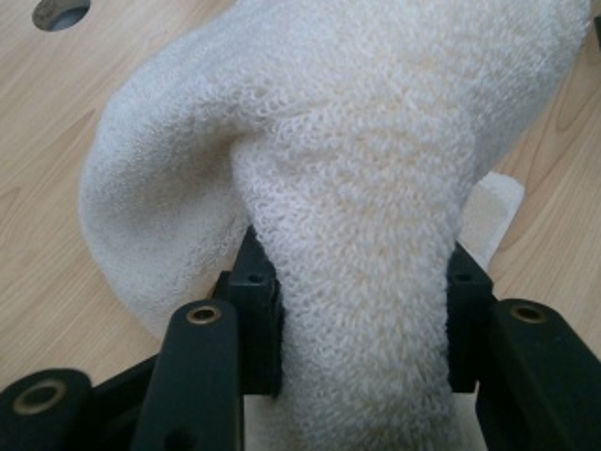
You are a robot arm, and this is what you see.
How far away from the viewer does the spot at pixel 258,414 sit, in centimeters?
8.4 cm
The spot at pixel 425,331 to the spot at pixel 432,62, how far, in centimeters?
5.0 cm
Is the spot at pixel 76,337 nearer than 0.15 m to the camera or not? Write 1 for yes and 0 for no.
0
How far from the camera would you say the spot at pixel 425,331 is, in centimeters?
7.2 cm
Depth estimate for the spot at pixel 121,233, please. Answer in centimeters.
15.2 cm
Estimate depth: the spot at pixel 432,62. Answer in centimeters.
7.7 cm
